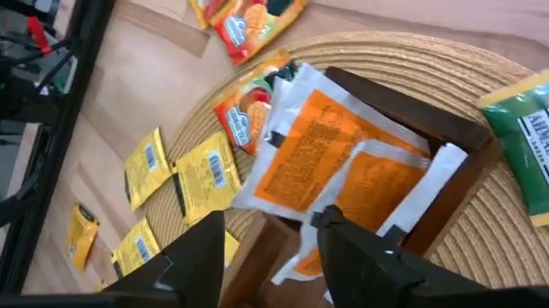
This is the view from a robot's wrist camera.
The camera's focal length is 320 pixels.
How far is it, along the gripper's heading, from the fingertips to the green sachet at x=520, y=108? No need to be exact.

The green sachet at x=520, y=108 is 5 centimeters ahead.

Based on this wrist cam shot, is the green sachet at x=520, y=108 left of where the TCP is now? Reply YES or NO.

NO.

